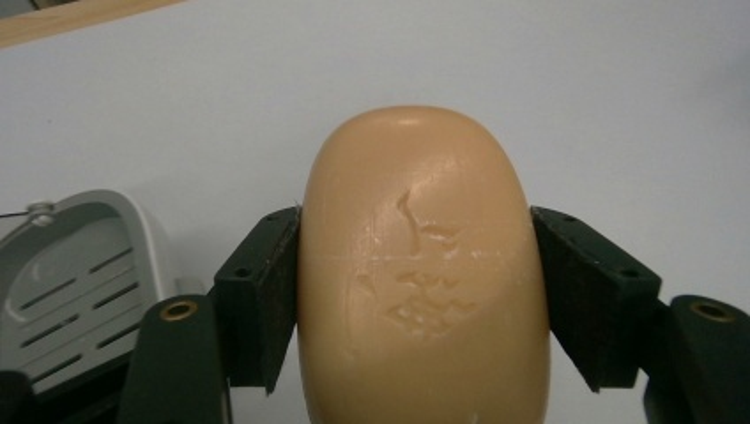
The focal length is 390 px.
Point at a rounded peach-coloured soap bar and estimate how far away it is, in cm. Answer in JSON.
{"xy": [425, 329], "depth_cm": 7.3}
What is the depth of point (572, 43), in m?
0.305
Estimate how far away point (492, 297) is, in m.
0.076
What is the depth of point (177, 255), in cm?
20.2
